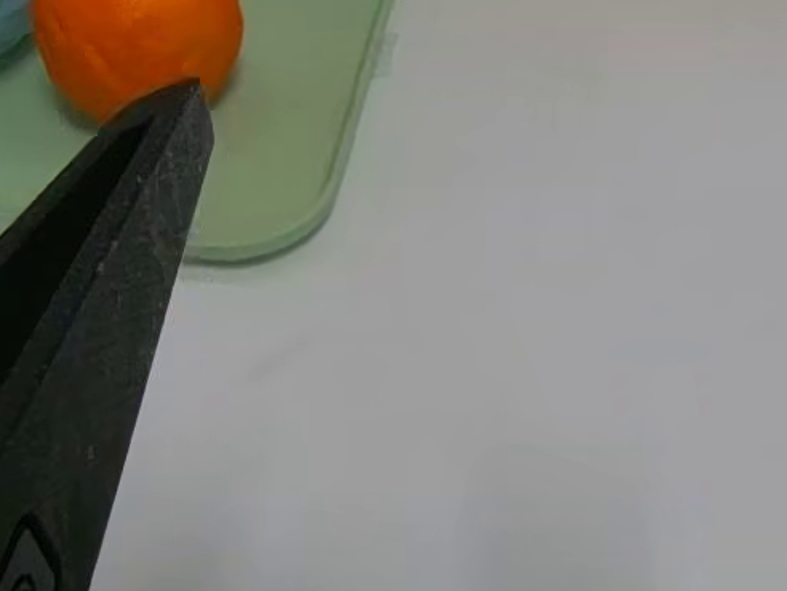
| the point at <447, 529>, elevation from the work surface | 0.0cm |
